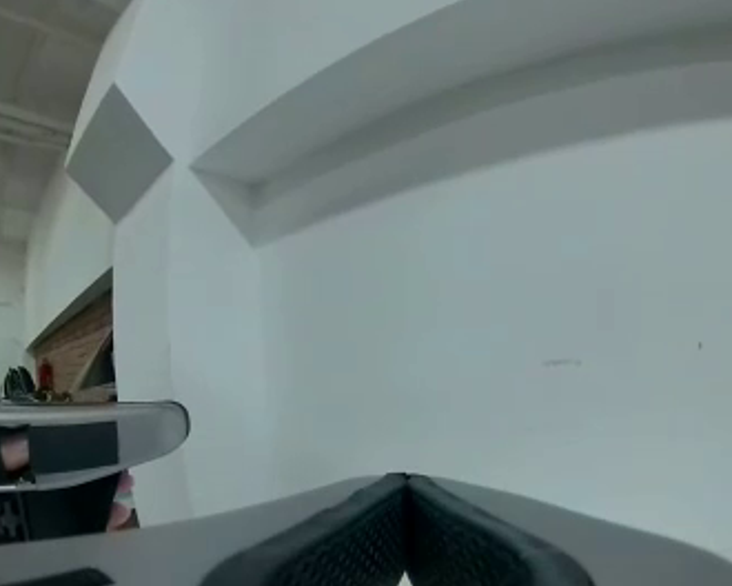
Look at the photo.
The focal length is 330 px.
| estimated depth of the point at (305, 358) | 60.5 centimeters. |
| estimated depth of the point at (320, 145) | 61.0 centimeters. |
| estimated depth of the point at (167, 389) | 55.3 centimeters. |
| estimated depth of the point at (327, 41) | 42.3 centimeters. |
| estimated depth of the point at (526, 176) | 40.0 centimeters. |
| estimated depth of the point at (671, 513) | 25.8 centimeters. |
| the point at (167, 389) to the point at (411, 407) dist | 42.9 centimeters. |
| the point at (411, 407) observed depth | 47.6 centimeters. |
